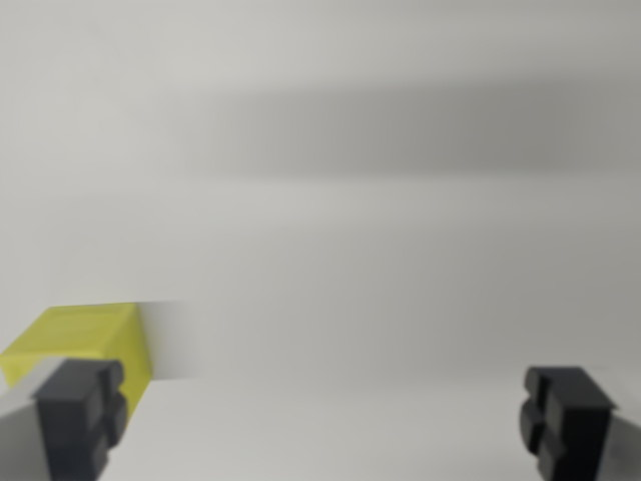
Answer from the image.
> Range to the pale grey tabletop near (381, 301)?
0.307 meters
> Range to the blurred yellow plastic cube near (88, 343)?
0.268 meters
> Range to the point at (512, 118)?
0.272 meters
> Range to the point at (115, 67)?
0.262 meters
